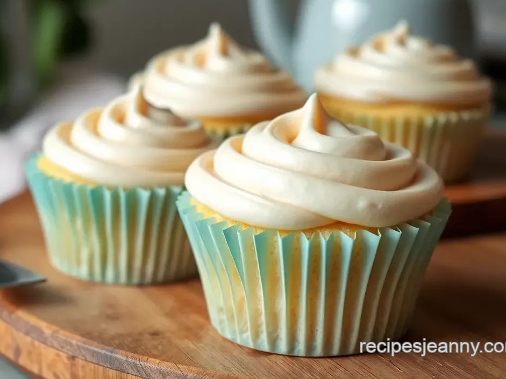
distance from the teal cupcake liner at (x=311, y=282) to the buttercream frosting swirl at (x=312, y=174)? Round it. 3 centimetres
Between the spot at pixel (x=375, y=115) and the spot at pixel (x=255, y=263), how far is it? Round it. 13 centimetres
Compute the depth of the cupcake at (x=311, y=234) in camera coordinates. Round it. 34 centimetres
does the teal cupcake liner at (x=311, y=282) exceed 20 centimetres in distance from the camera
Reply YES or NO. YES
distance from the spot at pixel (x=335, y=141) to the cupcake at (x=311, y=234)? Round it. 3 centimetres
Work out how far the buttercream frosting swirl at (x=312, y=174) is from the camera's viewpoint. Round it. 34 centimetres
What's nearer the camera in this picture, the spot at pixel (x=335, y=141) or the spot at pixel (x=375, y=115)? the spot at pixel (x=335, y=141)
